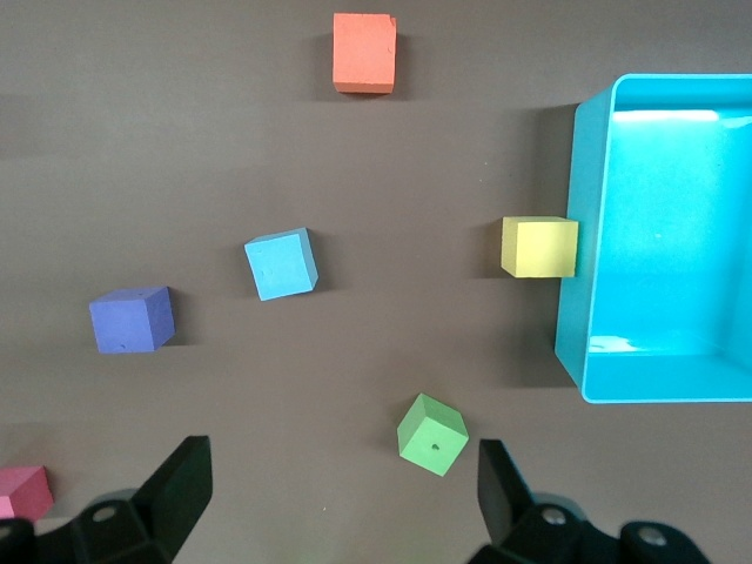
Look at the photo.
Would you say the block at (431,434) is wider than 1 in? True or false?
True
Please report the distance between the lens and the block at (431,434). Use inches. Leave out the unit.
20.9
